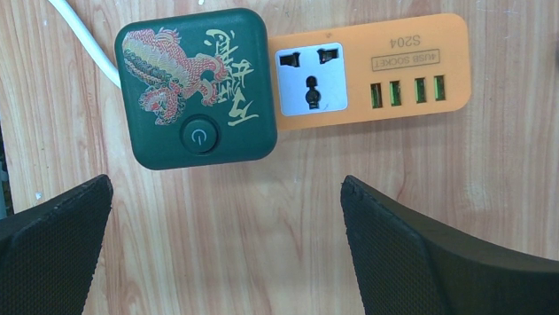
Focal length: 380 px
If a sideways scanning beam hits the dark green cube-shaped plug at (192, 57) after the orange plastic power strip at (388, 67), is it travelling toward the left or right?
left

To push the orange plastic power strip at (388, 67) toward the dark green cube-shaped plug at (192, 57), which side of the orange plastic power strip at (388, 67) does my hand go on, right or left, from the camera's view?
right

